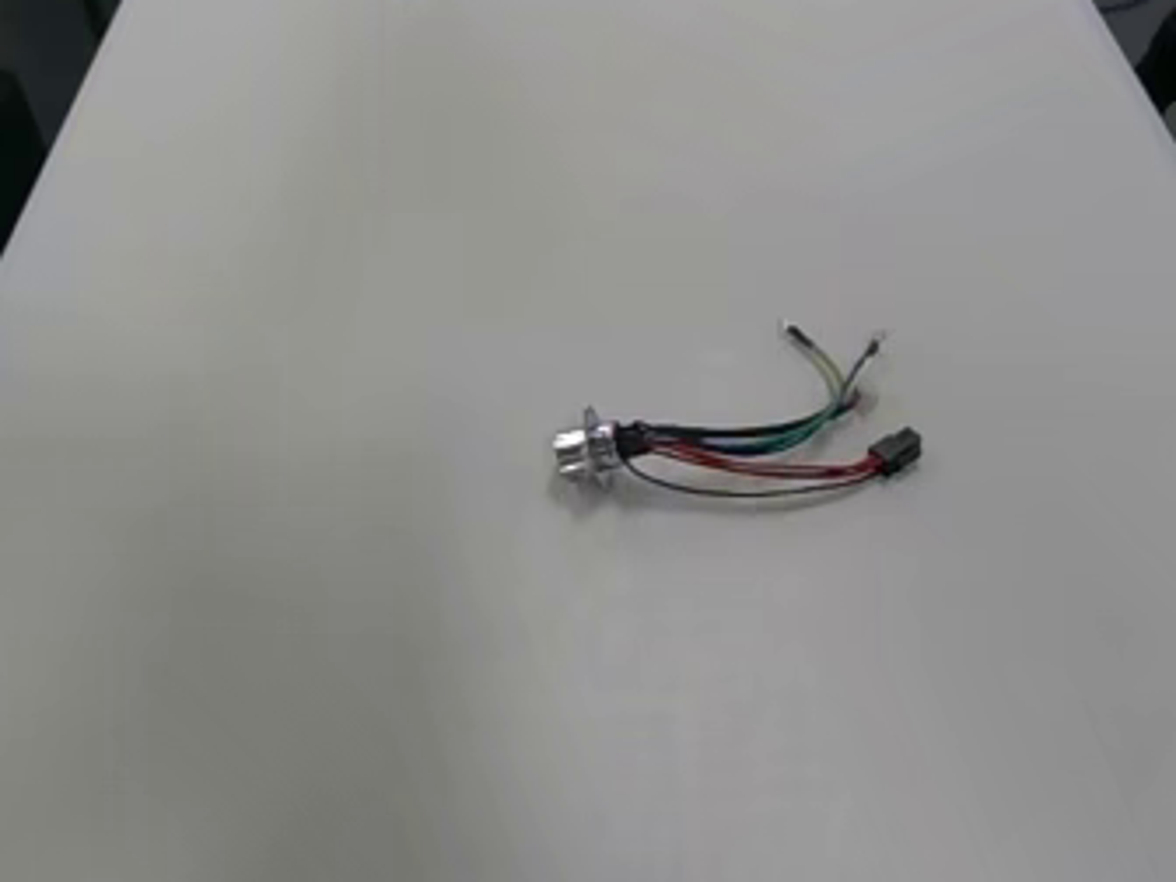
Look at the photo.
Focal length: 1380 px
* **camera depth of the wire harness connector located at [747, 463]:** 0.66 m.
